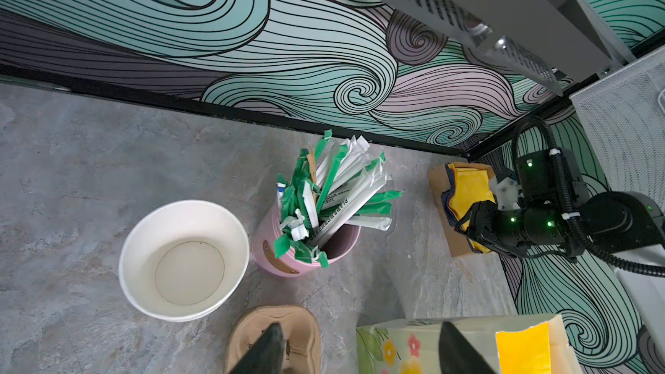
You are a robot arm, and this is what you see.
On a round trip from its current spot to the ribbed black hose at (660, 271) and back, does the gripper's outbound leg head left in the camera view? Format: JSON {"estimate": "no"}
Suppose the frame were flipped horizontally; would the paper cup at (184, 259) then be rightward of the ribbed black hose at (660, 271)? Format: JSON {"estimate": "yes"}
